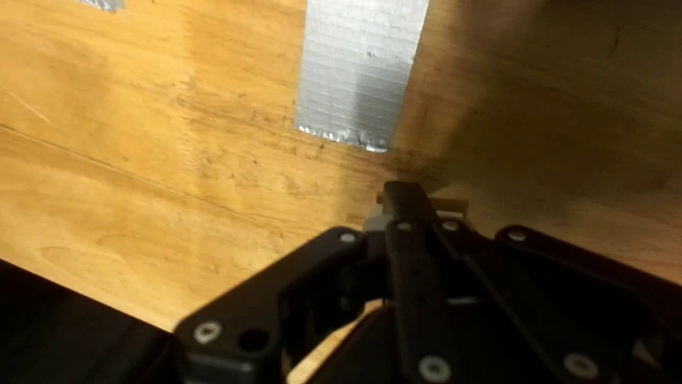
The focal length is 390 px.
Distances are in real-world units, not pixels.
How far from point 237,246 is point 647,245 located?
209mm

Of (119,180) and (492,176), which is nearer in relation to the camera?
(492,176)

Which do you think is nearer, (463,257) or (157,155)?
(463,257)

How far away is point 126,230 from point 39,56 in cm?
11.7

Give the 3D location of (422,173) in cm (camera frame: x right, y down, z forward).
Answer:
(3.7, -1.0, 18.0)

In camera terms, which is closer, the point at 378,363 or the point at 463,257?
the point at 378,363

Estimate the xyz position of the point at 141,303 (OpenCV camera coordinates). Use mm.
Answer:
(-160, 86, 311)

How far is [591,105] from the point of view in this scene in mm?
145

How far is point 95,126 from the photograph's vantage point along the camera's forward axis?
0.234 metres

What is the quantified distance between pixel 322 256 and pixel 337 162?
9.2 cm

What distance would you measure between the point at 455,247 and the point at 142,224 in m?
0.228

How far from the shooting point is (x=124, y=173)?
0.245 metres

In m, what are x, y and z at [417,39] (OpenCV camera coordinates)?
(0.029, -0.061, 0.154)

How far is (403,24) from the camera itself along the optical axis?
152 mm

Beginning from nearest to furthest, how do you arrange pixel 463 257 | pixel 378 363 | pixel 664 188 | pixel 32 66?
pixel 378 363 < pixel 463 257 < pixel 664 188 < pixel 32 66

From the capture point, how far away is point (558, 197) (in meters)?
0.165

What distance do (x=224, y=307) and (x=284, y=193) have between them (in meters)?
0.128

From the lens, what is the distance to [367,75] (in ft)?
0.546

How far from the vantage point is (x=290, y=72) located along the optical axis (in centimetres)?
17.7

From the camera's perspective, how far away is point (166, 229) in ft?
0.846

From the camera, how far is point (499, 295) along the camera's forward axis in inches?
3.30

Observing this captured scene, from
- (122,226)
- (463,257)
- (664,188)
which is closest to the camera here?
(463,257)

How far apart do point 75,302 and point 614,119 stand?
40.6cm
